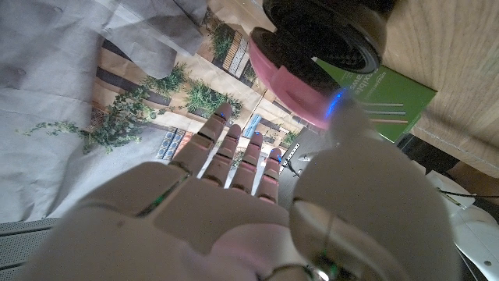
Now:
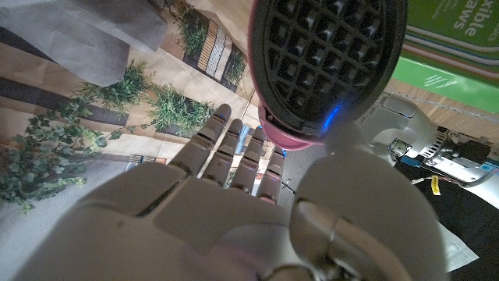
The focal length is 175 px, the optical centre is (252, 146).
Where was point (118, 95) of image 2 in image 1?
[166, 85]
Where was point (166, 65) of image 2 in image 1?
[199, 65]
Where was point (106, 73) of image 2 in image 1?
[160, 70]
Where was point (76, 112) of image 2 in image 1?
[140, 94]
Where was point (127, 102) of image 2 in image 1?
[171, 90]
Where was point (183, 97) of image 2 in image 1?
[209, 89]
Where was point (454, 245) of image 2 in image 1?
hidden
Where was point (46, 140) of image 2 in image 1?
[123, 110]
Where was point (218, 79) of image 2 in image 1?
[238, 76]
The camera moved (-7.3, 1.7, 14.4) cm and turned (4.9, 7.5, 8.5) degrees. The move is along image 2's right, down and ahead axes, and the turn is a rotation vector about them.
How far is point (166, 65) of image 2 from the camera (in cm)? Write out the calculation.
Match in image 1: (199, 65)
Lens distortion: small, but non-square pixels can throw off triangulation
Depth ≈ 42.0 cm
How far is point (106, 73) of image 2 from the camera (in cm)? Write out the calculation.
Match in image 1: (160, 70)
Lens distortion: small, but non-square pixels can throw off triangulation
Depth ≈ 35.4 cm
